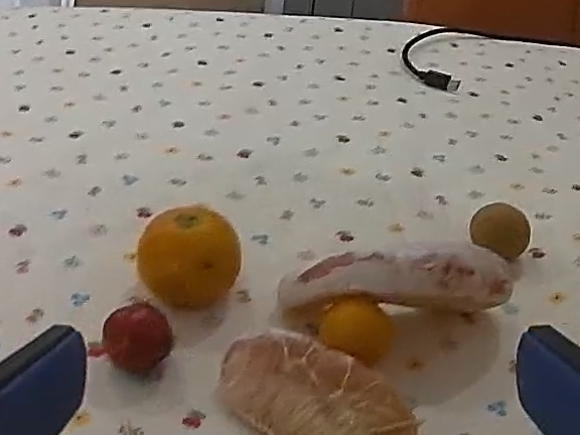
Can you tell me whether the small red fruit near (x=137, y=337) or the bigger orange near (x=187, y=256) is smaller in real life?
Options: the small red fruit | the bigger orange
the small red fruit
Could you check if the small orange near (x=354, y=323) is to the left or right of the bigger orange near (x=187, y=256) in this image?
Options: left | right
right
Give the horizontal direction the small red fruit near (x=137, y=337) has to move in to be centred in the image.
Options: right | left
right
Moving the bigger orange near (x=187, y=256) toward the small orange near (x=354, y=323): up or down, as seen in the picture?
Options: up | down
down
Compared to the small red fruit near (x=137, y=337), which way vertically is the bigger orange near (x=187, y=256) in the image, down or up?
Options: up | down
up
